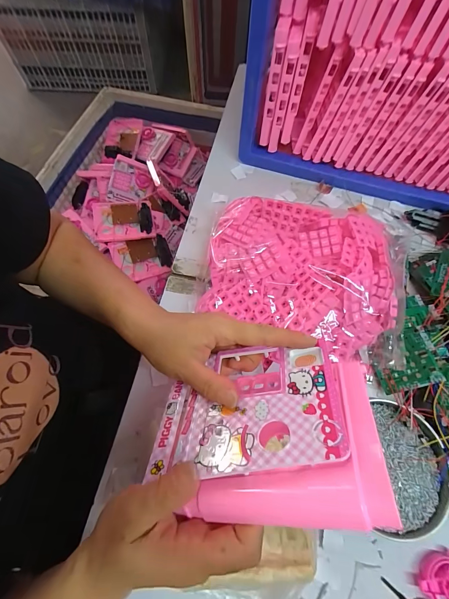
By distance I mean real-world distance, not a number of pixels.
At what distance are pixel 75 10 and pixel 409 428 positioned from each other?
6.874 ft

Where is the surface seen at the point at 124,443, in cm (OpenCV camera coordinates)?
(-12.0, 17.4, 34.2)

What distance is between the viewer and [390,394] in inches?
14.24

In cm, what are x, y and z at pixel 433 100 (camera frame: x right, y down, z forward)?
(28.6, -27.3, 38.8)

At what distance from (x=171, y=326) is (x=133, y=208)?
68.7 centimetres

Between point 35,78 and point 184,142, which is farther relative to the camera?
point 35,78

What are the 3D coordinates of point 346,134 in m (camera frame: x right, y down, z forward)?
(0.198, -0.266, 0.458)

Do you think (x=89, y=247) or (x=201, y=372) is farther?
(x=89, y=247)

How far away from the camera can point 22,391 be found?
0.237 metres

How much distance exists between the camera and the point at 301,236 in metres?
0.402

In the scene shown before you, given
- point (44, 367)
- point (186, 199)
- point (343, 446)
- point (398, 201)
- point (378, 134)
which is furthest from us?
point (186, 199)

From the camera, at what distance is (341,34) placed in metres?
0.357

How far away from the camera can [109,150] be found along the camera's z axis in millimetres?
1009

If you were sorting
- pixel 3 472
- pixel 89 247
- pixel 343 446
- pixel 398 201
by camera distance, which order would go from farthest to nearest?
pixel 398 201
pixel 89 247
pixel 3 472
pixel 343 446

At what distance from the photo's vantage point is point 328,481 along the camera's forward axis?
166mm

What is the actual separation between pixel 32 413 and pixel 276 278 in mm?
293

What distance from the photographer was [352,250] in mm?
373

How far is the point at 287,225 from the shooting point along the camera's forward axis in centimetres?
41.9

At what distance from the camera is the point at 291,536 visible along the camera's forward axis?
29.2cm

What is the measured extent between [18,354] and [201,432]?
0.164 meters

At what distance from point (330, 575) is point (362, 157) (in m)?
0.578

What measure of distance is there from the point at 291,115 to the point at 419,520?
0.575 m
